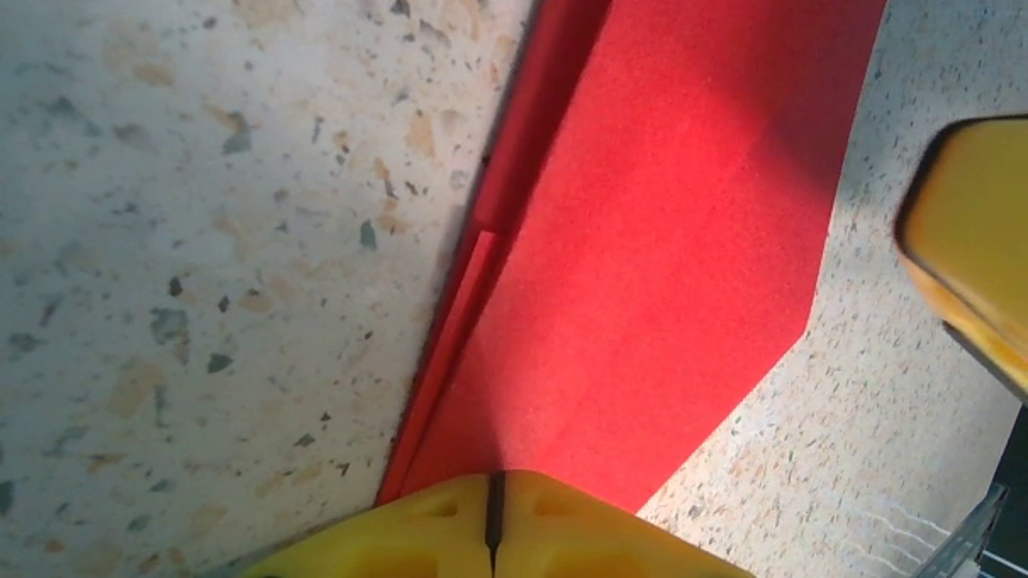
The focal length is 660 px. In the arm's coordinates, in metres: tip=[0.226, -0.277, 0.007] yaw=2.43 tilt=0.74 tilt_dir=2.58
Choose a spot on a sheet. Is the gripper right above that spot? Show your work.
Sheet: pixel (672, 199)
Going straight down, the gripper lands at: (485, 500)
Offset right in the picture: about 0.034 m
Offset up in the picture: about 0.039 m
Picture right, in the arm's axes = (cos(yaw), sin(yaw)) = (cos(2.43), sin(2.43)) = (-0.757, 0.653)
Picture up, in the arm's axes = (-sin(yaw), cos(yaw)) = (-0.653, -0.757)
Move = offset right * picture right + offset up * picture up = 0.034 * (-0.757, 0.653) + 0.039 * (-0.653, -0.757) = (-0.051, -0.007) m
New position = tip + move = (0.226, -0.277) + (-0.051, -0.007) = (0.175, -0.284) m
Distance to move = sqrt((-0.051)^2 + (-0.007)^2) = 0.051 m
Lined up (within 0.02 m)? 0.051 >= 0.02, so no
